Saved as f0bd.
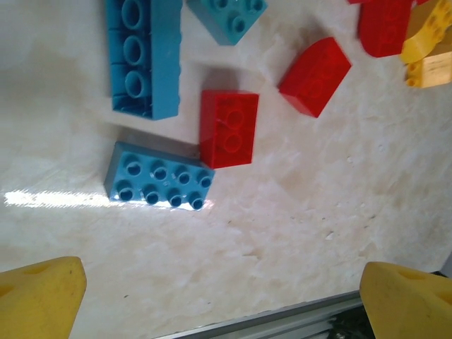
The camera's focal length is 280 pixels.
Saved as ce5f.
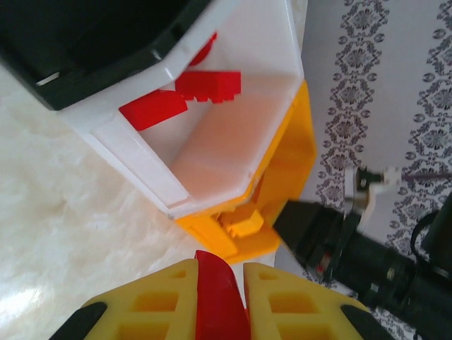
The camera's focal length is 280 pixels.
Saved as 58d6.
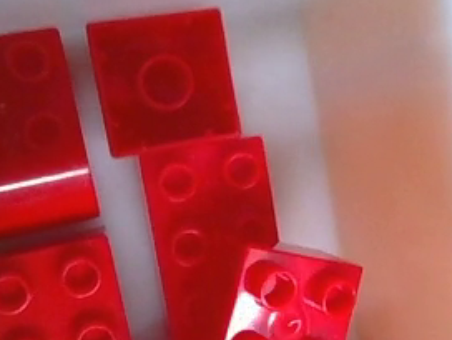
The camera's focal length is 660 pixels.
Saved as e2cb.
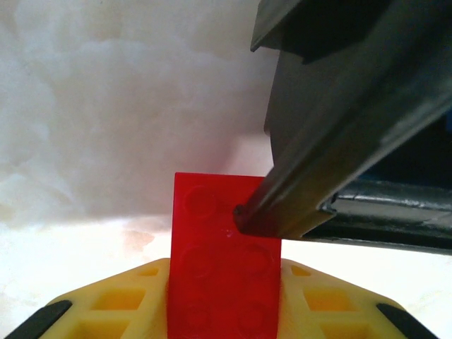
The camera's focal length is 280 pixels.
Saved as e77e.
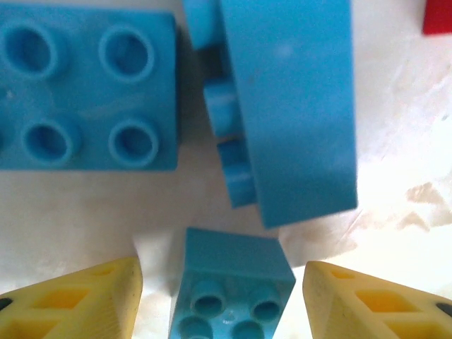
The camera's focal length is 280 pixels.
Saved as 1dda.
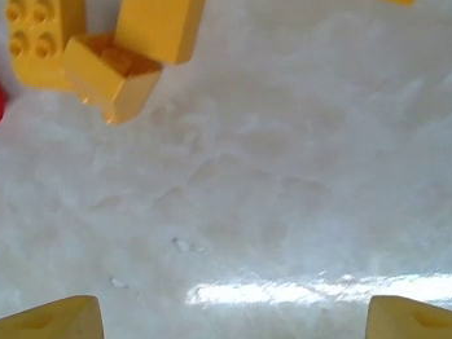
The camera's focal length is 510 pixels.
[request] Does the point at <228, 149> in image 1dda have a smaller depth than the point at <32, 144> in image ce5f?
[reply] No
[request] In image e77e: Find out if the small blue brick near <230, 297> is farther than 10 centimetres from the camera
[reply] No
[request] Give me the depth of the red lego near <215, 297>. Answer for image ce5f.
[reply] 7.0 centimetres
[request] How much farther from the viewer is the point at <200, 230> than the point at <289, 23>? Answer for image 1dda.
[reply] 4.9 centimetres
